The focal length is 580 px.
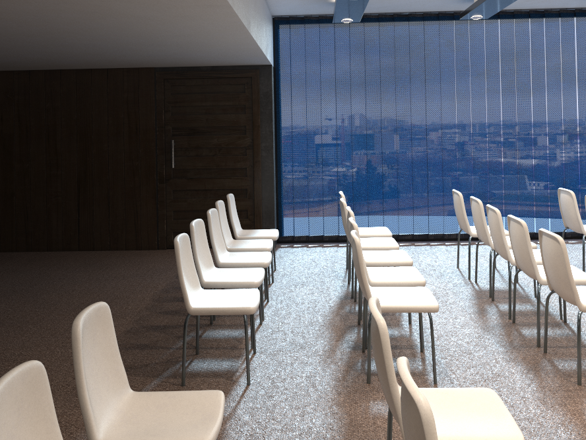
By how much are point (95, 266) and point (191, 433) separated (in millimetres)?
5175

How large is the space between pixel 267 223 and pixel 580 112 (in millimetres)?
4493

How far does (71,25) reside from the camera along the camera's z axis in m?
4.44

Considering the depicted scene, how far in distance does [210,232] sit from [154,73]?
3508 millimetres

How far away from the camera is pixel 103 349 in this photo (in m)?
2.57

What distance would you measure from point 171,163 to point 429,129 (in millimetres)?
3517

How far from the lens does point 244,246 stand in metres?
5.80

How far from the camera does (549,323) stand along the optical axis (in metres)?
4.83

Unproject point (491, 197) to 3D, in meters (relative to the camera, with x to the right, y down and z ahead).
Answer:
(2.71, -0.31, 7.92)

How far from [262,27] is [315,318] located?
126 inches

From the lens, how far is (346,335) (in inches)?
184

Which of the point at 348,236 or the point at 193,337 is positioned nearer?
the point at 193,337

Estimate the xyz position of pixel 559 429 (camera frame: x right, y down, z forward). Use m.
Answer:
(1.40, 1.08, 3.26)

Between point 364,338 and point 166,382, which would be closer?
point 166,382

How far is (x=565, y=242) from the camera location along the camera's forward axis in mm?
7899

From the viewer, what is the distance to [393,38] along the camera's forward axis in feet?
25.1

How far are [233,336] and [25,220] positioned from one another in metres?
4.63

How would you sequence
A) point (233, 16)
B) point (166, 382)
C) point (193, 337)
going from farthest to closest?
point (193, 337) → point (233, 16) → point (166, 382)

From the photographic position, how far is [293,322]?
501cm

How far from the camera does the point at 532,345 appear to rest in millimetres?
4399

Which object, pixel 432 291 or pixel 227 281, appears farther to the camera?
pixel 432 291

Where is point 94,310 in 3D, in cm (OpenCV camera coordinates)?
(-81, 36, 248)

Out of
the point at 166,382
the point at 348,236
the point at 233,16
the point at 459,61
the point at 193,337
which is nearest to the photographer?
the point at 166,382
